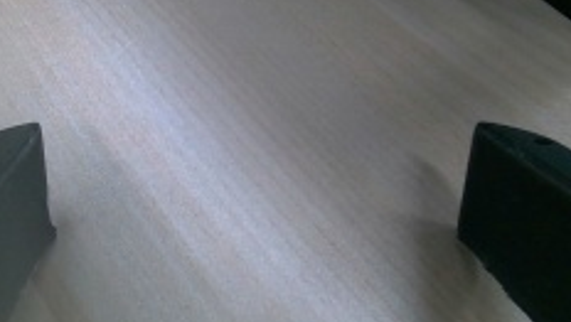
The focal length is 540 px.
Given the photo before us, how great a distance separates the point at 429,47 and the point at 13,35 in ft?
0.315

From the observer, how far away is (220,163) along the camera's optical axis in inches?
4.27

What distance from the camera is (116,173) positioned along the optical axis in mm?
105

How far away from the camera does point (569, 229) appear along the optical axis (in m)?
0.074

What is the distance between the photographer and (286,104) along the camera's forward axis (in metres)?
0.116

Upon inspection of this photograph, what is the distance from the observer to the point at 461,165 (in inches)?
4.50

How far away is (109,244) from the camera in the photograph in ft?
0.325

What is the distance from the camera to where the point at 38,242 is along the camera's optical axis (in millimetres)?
88

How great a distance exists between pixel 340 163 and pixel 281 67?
26 mm

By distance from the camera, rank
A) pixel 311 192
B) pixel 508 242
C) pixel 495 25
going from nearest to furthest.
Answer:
pixel 508 242 → pixel 311 192 → pixel 495 25

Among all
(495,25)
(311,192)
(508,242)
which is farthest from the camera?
(495,25)

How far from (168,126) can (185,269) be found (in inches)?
1.19

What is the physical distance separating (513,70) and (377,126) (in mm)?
35

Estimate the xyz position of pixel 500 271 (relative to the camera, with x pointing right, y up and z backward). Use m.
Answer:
(0.032, -0.017, -0.088)

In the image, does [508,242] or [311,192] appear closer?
[508,242]

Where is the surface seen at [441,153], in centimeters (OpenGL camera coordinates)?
(3.1, 0.2, -11.5)

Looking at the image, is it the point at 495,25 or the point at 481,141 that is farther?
the point at 495,25

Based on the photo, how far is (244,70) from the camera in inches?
4.65

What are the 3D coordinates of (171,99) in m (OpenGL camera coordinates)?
(-0.025, 0.013, -0.113)

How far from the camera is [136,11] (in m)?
0.122

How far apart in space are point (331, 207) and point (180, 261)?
0.101 ft

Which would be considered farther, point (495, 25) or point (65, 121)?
point (495, 25)

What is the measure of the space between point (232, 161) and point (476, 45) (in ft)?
0.205
